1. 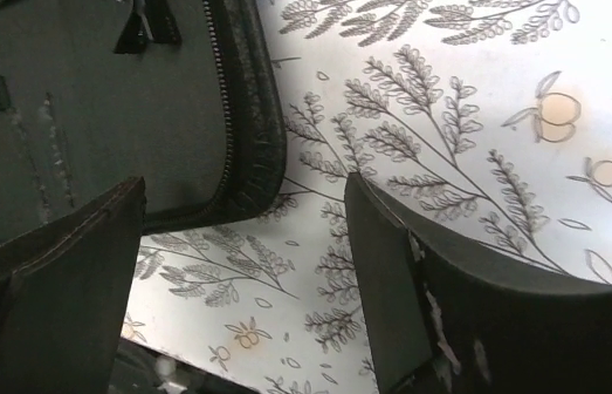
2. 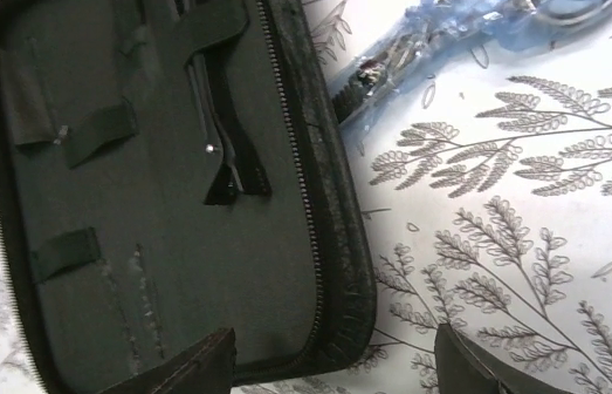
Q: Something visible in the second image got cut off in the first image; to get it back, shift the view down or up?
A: Up
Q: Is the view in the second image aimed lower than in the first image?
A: No
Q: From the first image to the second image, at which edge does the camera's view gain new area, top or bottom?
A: Top
